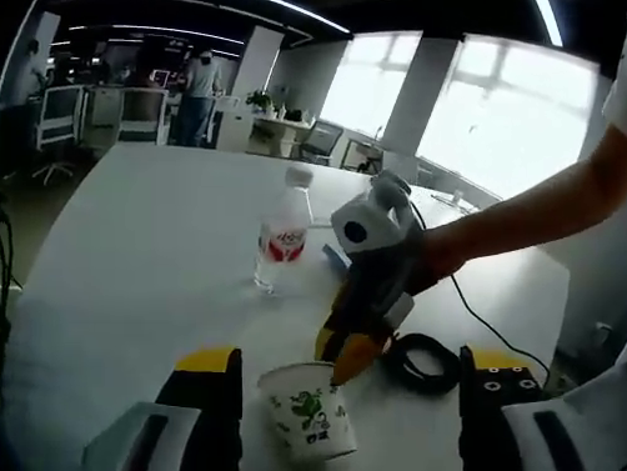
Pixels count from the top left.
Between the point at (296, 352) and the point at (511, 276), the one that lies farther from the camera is the point at (511, 276).
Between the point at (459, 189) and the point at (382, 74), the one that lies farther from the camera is the point at (382, 74).
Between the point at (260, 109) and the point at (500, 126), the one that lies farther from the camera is the point at (260, 109).
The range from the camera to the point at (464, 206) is 1.62 m.
